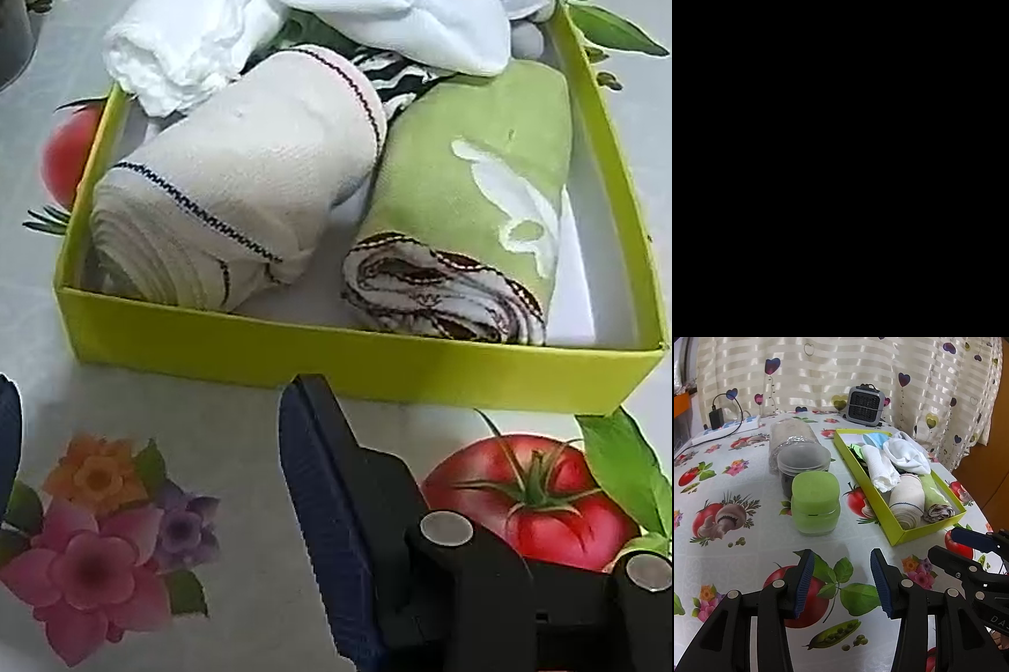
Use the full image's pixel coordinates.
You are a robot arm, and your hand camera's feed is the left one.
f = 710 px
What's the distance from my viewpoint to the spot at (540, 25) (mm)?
244mm
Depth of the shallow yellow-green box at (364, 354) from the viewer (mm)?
165mm
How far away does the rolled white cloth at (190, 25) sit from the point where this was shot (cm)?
18.1cm
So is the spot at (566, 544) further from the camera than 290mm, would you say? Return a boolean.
false
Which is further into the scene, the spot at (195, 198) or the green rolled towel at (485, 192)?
the green rolled towel at (485, 192)
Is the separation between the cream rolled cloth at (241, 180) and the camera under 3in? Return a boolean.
false
